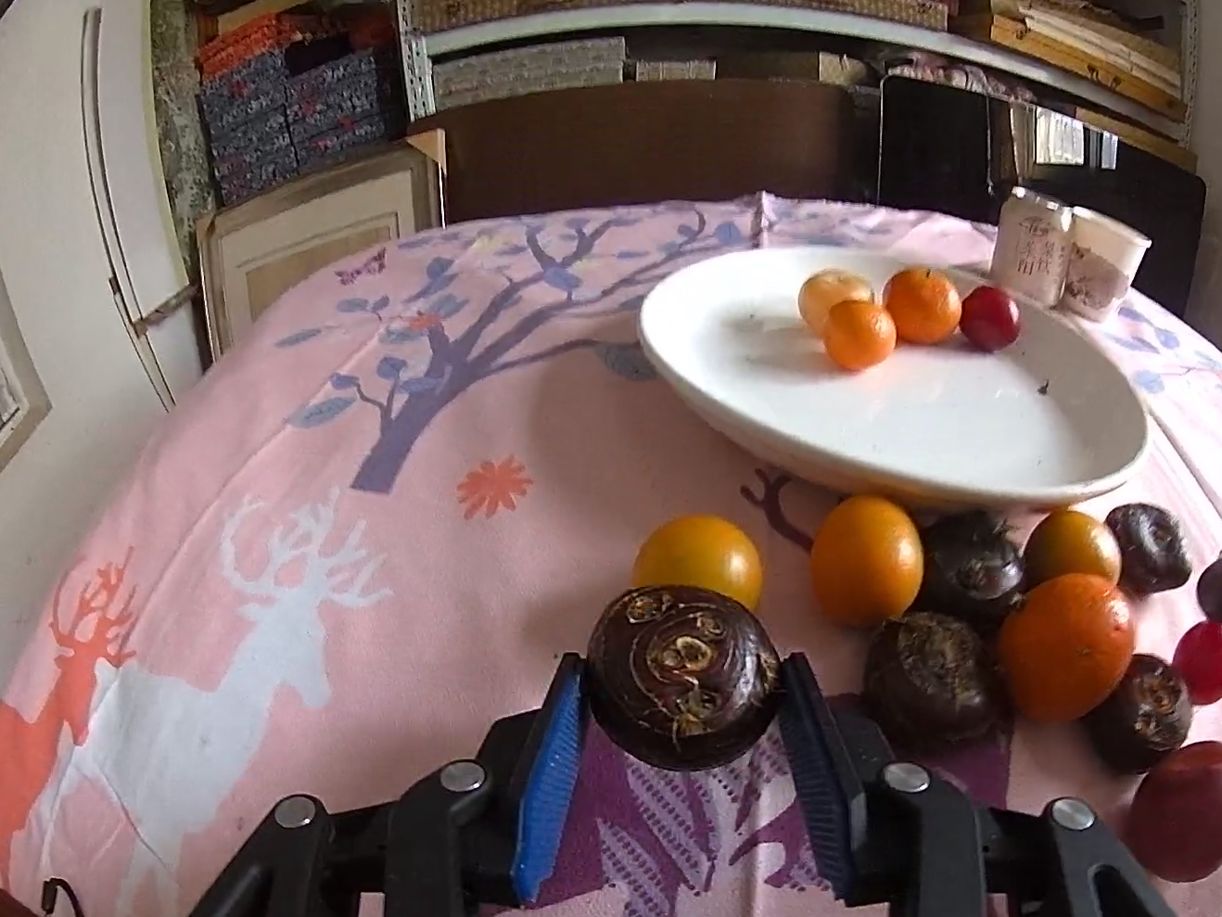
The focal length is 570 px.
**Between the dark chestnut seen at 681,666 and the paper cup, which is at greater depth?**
paper cup

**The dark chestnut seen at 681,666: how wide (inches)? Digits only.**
1.5

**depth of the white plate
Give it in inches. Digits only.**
9.4

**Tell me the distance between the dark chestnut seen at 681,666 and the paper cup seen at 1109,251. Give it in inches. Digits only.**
18.2

